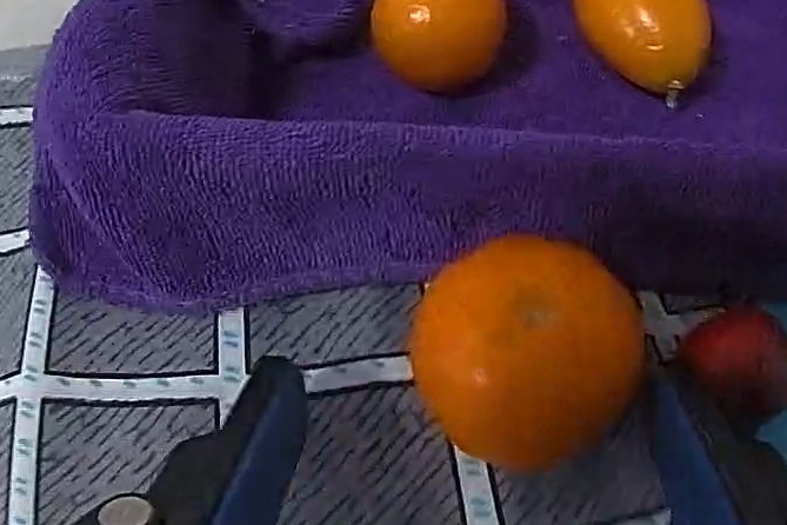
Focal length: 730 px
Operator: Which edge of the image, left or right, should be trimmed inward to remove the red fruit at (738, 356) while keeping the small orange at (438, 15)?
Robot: right
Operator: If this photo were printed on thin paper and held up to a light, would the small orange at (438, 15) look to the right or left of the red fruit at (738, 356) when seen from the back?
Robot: right
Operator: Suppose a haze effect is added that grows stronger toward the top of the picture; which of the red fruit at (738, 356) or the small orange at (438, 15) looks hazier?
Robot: the small orange
